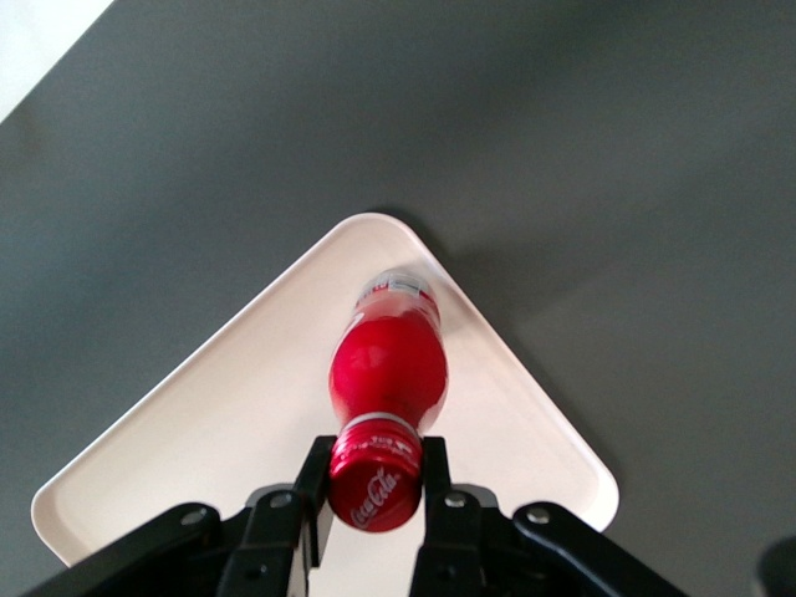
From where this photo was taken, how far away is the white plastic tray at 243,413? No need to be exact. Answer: About 33 cm
